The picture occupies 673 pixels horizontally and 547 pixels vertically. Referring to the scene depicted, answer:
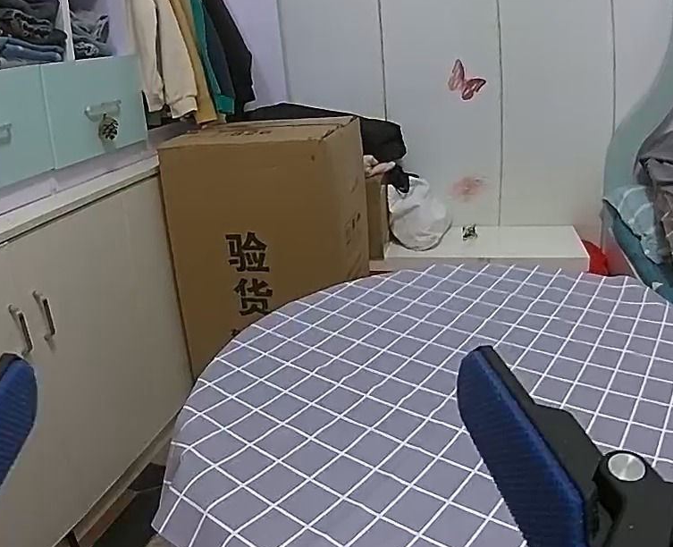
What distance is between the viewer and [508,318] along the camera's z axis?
0.623 m

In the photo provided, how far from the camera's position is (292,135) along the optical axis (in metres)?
1.225

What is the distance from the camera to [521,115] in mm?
1725

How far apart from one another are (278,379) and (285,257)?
782 mm

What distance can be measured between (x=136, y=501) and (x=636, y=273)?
57.67 inches

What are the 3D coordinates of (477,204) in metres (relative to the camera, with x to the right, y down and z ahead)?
(0.497, -0.230, 1.876)

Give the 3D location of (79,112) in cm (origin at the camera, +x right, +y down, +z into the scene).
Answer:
(-59.0, -36.7, 113.3)

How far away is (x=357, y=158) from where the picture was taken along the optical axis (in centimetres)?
142.7

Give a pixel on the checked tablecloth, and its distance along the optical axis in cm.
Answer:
(400, 426), 46.3 cm

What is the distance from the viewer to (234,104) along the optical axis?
1.500m

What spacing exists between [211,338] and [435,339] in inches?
38.17

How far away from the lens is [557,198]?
180.3 centimetres

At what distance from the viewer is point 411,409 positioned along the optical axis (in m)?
0.485

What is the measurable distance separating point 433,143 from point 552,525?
1.840 m

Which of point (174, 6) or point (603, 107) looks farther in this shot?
point (603, 107)

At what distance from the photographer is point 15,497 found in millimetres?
891

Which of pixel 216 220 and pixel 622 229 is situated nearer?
pixel 216 220

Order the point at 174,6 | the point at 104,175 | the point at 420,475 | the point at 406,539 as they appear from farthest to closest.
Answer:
the point at 174,6, the point at 104,175, the point at 420,475, the point at 406,539
